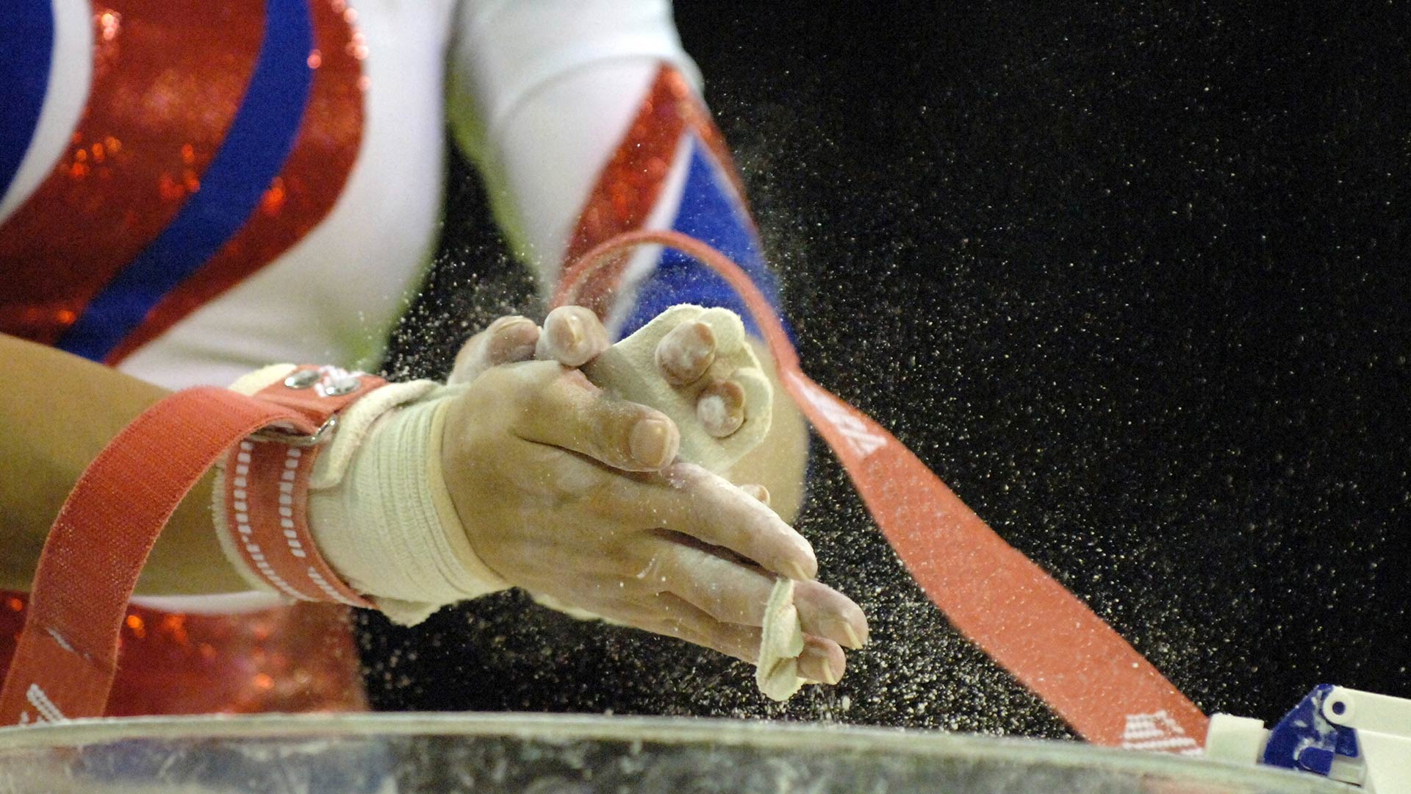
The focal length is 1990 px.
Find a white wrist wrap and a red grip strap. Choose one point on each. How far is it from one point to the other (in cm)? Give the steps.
White wrist wrap: at (388, 503), depth: about 56.9 cm
Red grip strap: at (967, 553), depth: about 64.3 cm
Gap in the image plane: about 17.6 cm
Depth gap = 64.3 - 56.9 = 7.4 cm
Distance = sqrt(gap in the image plane^2 + depth gap^2) = sqrt(17.6^2 + 7.4^2) = 19.1 cm
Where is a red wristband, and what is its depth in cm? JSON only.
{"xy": [285, 487], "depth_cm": 57.7}
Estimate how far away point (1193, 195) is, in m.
0.74
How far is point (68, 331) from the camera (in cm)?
69.6
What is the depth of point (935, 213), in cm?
73.0
